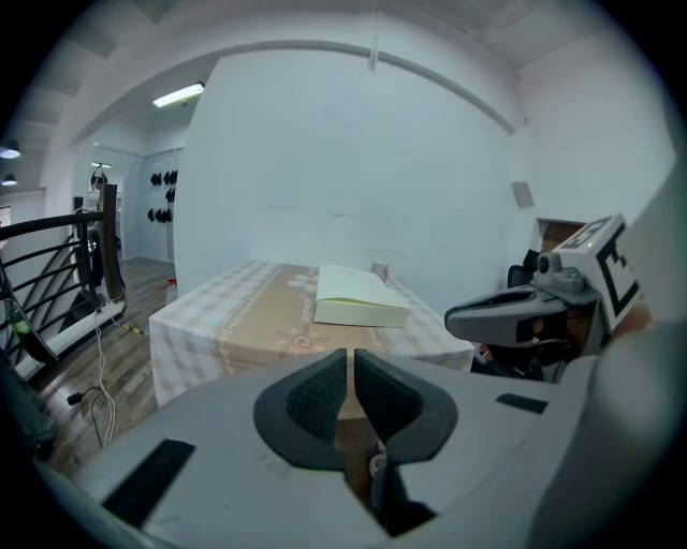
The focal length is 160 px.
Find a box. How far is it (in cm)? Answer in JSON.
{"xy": [359, 301], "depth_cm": 37.1}
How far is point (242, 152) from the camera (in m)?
0.63
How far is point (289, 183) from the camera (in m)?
0.71
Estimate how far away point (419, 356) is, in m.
0.30
